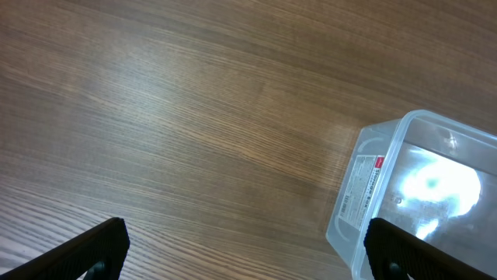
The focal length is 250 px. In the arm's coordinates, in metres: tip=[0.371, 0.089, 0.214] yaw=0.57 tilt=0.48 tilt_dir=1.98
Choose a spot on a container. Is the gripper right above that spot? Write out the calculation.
Container: pixel (420, 182)
Going straight down, the gripper lands at: (233, 170)
Offset right in the image ≈ 0.262 m
Offset up in the image ≈ -0.017 m
Image right, in the arm's axes = (cos(yaw), sin(yaw)) = (cos(0.57), sin(0.57)) = (0.842, 0.540)
Image up, in the arm's axes = (-sin(yaw), cos(yaw)) = (-0.540, 0.842)
Move = offset right * image right + offset up * image up = 0.262 * (0.842, 0.540) + (-0.017) * (-0.540, 0.842) = (0.230, 0.127) m
Goal = tip + move = (0.371, 0.089) + (0.230, 0.127) = (0.601, 0.216) m
Length of the move = sqrt(0.230^2 + 0.127^2) = 0.263 m
Lined up (within 0.02 m)? 0.263 >= 0.02, so no
